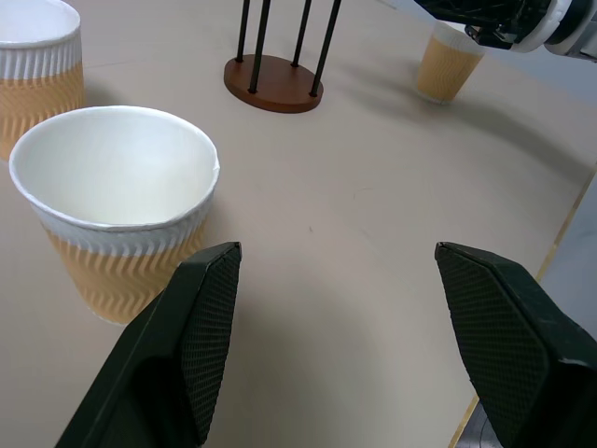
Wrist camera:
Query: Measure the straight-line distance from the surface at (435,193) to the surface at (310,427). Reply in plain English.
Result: The actual distance between the surface at (435,193) and the surface at (310,427) is close to 0.215m.
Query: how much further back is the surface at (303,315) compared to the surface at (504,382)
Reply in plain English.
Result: The surface at (303,315) is farther from the camera than the surface at (504,382) by 0.141m.
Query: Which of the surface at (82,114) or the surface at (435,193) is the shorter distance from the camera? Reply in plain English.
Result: Measured from the camera, the closer of the surface at (82,114) and the surface at (435,193) is the surface at (82,114).
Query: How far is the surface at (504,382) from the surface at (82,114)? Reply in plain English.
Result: A straight line from the surface at (504,382) to the surface at (82,114) would be 0.170m long.
